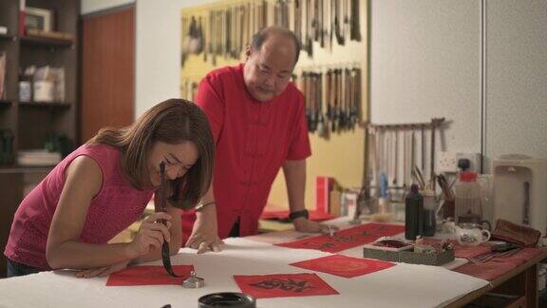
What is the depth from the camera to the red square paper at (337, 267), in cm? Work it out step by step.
Edges: (290, 265), (395, 264)
Physical span parallel to the image plane ~ 29.0 cm
Apparent span = sqrt((395 - 290)**2 + (265 - 264)**2) = 105 px
Focal length ~ 570 px
Distance from the camera = focal length * physical span / apparent span = 570 * 29.0 / 105 = 157.4 cm
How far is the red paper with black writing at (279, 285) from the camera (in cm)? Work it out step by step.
Edges: (238, 287), (328, 284)
Physical span parallel to the image plane ~ 21.1 cm
Apparent span = sqrt((328 - 238)**2 + (287 - 284)**2) = 90 px
Distance from the camera = focal length * physical span / apparent span = 570 * 21.1 / 90 = 133.6 cm
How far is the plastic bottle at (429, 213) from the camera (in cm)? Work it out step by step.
Edges: (429, 192), (429, 236)
Physical span parallel to the image plane ~ 16.4 cm
Apparent span = 236 - 192 = 44 px
Distance from the camera = focal length * physical span / apparent span = 570 * 16.4 / 44 = 212.5 cm
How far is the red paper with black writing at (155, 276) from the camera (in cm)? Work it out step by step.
Edges: (109, 276), (189, 274)
Physical span parallel to the image plane ~ 19.7 cm
Apparent span = sqrt((189 - 109)**2 + (276 - 274)**2) = 80 px
Distance from the camera = focal length * physical span / apparent span = 570 * 19.7 / 80 = 140.4 cm
